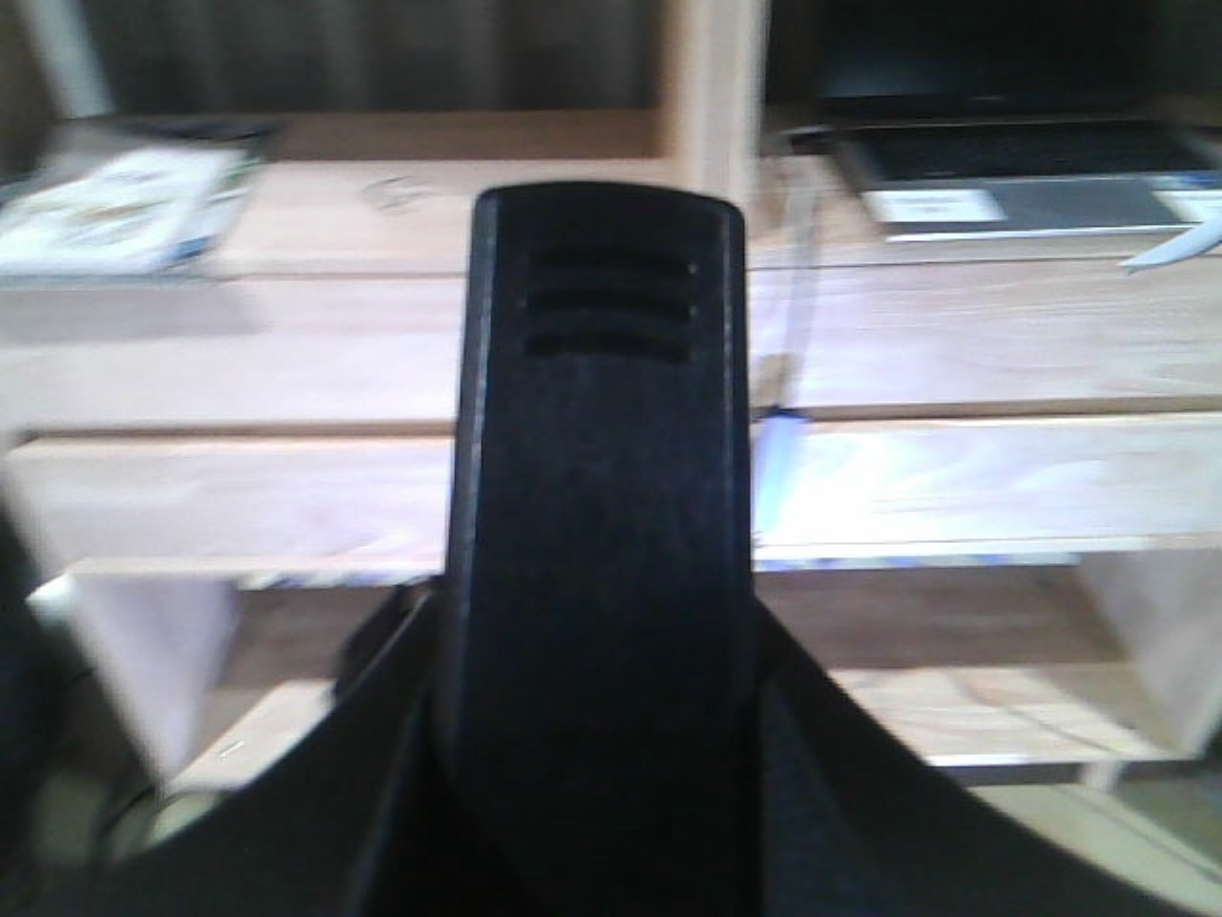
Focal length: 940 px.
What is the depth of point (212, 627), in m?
1.091
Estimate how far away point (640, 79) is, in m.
0.928
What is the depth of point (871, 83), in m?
0.839
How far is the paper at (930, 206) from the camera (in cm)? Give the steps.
True span ≈ 9.8 cm
Endpoints: (867, 206), (999, 206)
Span in the image = 999 - 867 = 132 px
Depth = focal length * true span / span in the image = 940 * 9.8 / 132 = 69.8 cm
